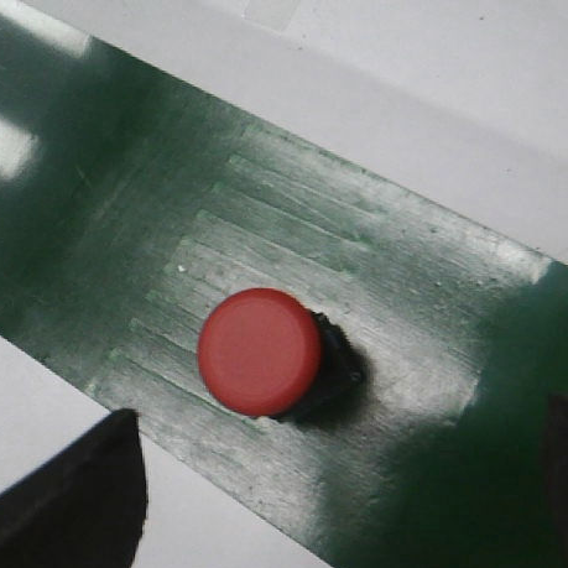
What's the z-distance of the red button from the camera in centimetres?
Approx. 17.3 centimeters.
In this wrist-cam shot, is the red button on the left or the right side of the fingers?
Left.
